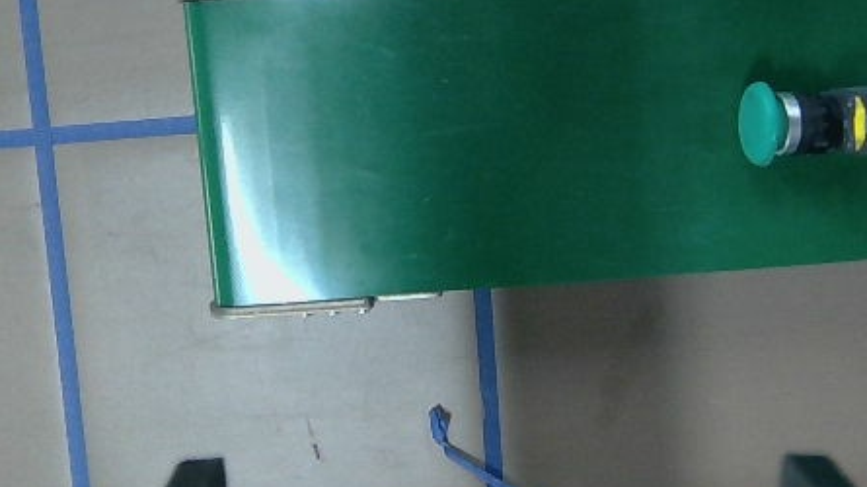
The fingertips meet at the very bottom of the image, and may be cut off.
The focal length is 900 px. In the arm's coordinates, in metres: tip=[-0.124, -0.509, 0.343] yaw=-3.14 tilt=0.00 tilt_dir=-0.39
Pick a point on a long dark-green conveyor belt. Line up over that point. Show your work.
Long dark-green conveyor belt: at (517, 129)
Going straight down, the gripper lands at: (465, 202)
Gap right in the picture ≈ 0.025 m
Gap up in the picture ≈ 0.035 m
Picture right, in the arm's axes = (cos(yaw), sin(yaw)) = (cos(-3.14), sin(-3.14)) = (-1.000, -0.002)
Picture up, in the arm's axes = (-sin(yaw), cos(yaw)) = (0.002, -1.000)
Move = gap right × picture right + gap up × picture up = 0.025 × (-1.000, -0.002) + 0.035 × (0.002, -1.000) = (-0.025, -0.035) m
New position = tip + move = (-0.124, -0.509) + (-0.025, -0.035) = (-0.149, -0.544) m
Length of the move = √((-0.025)² + (-0.035)²) = 0.043 m
Lined up already (within 0.02 m)? 0.043 ≥ 0.02, so no
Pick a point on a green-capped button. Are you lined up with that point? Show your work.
Green-capped button: at (764, 119)
Going straight down, the gripper lands at: (465, 202)
Gap right in the picture ≈ 0.134 m
Gap up in the picture ≈ 0.041 m
Picture right, in the arm's axes = (cos(yaw), sin(yaw)) = (cos(-3.14), sin(-3.14)) = (-1.000, -0.002)
Picture up, in the arm's axes = (-sin(yaw), cos(yaw)) = (0.002, -1.000)
Move = gap right × picture right + gap up × picture up = 0.134 × (-1.000, -0.002) + 0.041 × (0.002, -1.000) = (-0.134, -0.041) m
New position = tip + move = (-0.124, -0.509) + (-0.134, -0.041) = (-0.258, -0.550) m
Length of the move = √((-0.134)² + (-0.041)²) = 0.140 m
Lined up (within 0.02 m)? 0.140 ≥ 0.02, so no
